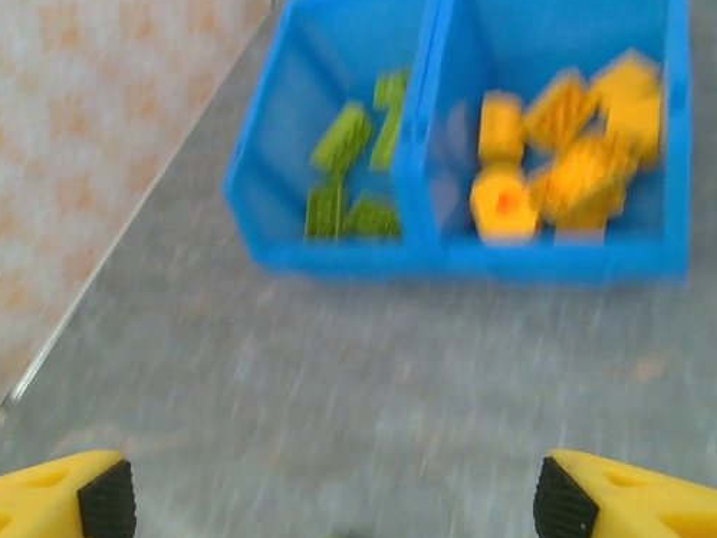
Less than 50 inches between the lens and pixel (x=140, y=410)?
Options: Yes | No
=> Yes
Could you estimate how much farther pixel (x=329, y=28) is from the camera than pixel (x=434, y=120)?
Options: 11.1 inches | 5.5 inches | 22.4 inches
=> 5.5 inches
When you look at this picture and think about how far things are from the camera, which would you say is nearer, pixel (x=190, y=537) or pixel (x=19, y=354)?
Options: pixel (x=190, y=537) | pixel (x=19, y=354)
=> pixel (x=190, y=537)
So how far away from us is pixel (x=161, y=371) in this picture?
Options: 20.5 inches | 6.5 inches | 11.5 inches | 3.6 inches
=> 20.5 inches
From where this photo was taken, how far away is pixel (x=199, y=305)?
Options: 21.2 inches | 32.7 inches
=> 21.2 inches
